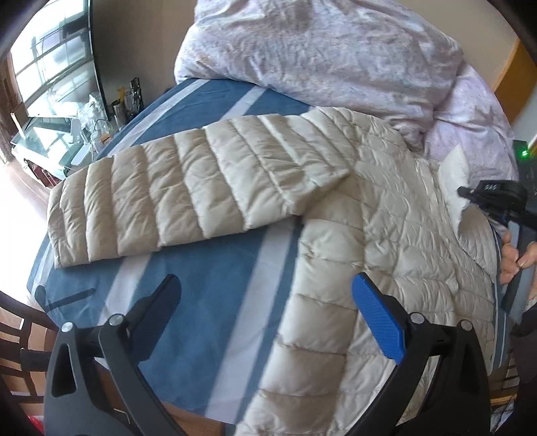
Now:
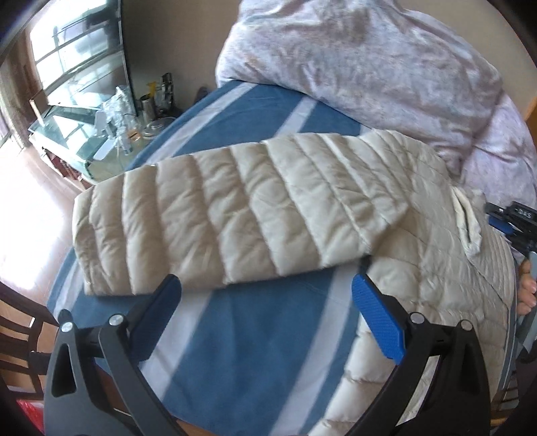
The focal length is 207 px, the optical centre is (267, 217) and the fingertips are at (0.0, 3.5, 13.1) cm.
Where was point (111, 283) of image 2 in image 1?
[73, 253]
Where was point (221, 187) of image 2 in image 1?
[161, 168]
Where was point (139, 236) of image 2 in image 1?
[94, 212]
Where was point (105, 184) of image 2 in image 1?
[73, 176]
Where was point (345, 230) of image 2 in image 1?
[267, 193]
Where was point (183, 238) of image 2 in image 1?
[127, 211]
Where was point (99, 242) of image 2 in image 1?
[66, 222]
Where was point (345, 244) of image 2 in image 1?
[267, 205]
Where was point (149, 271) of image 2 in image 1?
[100, 240]
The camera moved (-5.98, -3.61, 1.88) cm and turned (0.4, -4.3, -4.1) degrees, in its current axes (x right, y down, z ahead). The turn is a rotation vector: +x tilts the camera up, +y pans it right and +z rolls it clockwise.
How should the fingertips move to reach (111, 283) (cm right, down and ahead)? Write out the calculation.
Match in image 1: (73, 253)
Lens distortion: too large to triangulate
Estimated depth ~ 14.8 cm
Right of the camera ~ -14.9 cm
Down from the camera ~ 6.2 cm
From the fingertips = (right, down, depth) - fingertips = (-14.9, 6.2, 14.8) - (0.0, 3.5, 13.1) = (-14.9, 2.7, 1.7) cm
Between the fingers? no
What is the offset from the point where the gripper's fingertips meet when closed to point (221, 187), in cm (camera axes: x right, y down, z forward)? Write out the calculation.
Match in image 1: (161, 168)
Lens distortion: too large to triangulate
Estimated depth ~ 21.8 cm
Right of the camera ~ -5.0 cm
Down from the camera ~ -3.2 cm
From the fingertips = (right, down, depth) - fingertips = (-5.0, -3.2, 21.8) - (0.0, 3.5, 13.1) = (-5.0, -6.7, 8.7) cm
Between the fingers? no
